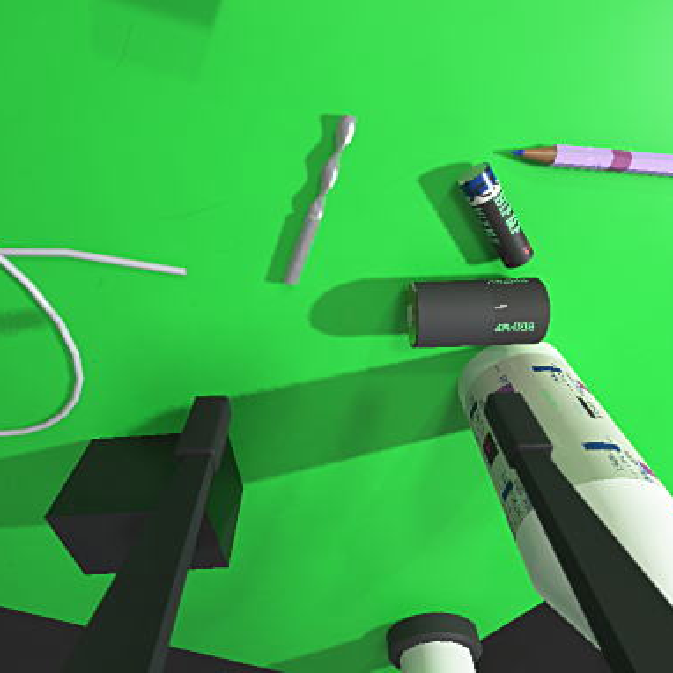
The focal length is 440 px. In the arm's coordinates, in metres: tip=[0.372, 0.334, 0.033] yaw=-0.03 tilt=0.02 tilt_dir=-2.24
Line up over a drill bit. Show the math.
Drill bit: pixel (318, 203)
Spot straight below the gripper: (344, 254)
Offset right in the picture ≈ -0.013 m
Offset up in the picture ≈ 0.028 m
Picture right, in the arm's axes = (cos(yaw), sin(yaw)) = (cos(-0.03), sin(-0.03)) = (1.000, -0.030)
Picture up, in the arm's axes = (-sin(yaw), cos(yaw)) = (0.030, 1.000)
Move = offset right × picture right + offset up × picture up = -0.013 × (1.000, -0.030) + 0.028 × (0.030, 1.000) = (-0.012, 0.028) m
Goal = tip + move = (0.372, 0.334) + (-0.012, 0.028) = (0.360, 0.362) m
Length of the move = √((-0.012)² + 0.028²) = 0.030 m
Lined up before moving (within 0.02 m)? 0.030 ≥ 0.02, so no
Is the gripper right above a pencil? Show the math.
Pencil: pixel (654, 164)
Spot straight below the gripper: (344, 254)
Offset right in the picture ≈ 0.132 m
Offset up in the picture ≈ 0.045 m
Picture right, in the arm's axes = (cos(yaw), sin(yaw)) = (cos(-0.03), sin(-0.03)) = (1.000, -0.030)
Picture up, in the arm's axes = (-sin(yaw), cos(yaw)) = (0.030, 1.000)
Move = offset right × picture right + offset up × picture up = 0.132 × (1.000, -0.030) + 0.045 × (0.030, 1.000) = (0.133, 0.041) m
Goal = tip + move = (0.372, 0.334) + (0.133, 0.041) = (0.505, 0.375) m
Length of the move = √(0.133² + 0.041²) = 0.139 m
Lined up (within 0.02 m)? 0.139 ≥ 0.02, so no
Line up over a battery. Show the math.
Battery: pixel (478, 312)
Spot straight below the gripper: (344, 254)
Offset right in the picture ≈ 0.060 m
Offset up in the picture ≈ -0.015 m
Picture right, in the arm's axes = (cos(yaw), sin(yaw)) = (cos(-0.03), sin(-0.03)) = (1.000, -0.030)
Picture up, in the arm's axes = (-sin(yaw), cos(yaw)) = (0.030, 1.000)
Move = offset right × picture right + offset up × picture up = 0.060 × (1.000, -0.030) + (-0.015) × (0.030, 1.000) = (0.060, -0.017) m
Goal = tip + move = (0.372, 0.334) + (0.060, -0.017) = (0.432, 0.317) m
Length of the move = √(0.060² + (-0.017)²) = 0.062 m
Lined up before moving (within 0.02 m)? 0.062 ≥ 0.02, so no
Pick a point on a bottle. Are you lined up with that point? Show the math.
Bottle: pixel (594, 476)
Spot straight below the gripper: (344, 254)
Offset right in the picture ≈ 0.093 m
Offset up in the picture ≈ -0.050 m
Picture right, in the arm's axes = (cos(yaw), sin(yaw)) = (cos(-0.03), sin(-0.03)) = (1.000, -0.030)
Picture up, in the arm's axes = (-sin(yaw), cos(yaw)) = (0.030, 1.000)
Move = offset right × picture right + offset up × picture up = 0.093 × (1.000, -0.030) + (-0.050) × (0.030, 1.000) = (0.091, -0.053) m
Goal = tip + move = (0.372, 0.334) + (0.091, -0.053) = (0.463, 0.281) m
Length of the move = √(0.091² + (-0.053)²) = 0.105 m
Lined up (within 0.02 m)? 0.105 ≥ 0.02, so no
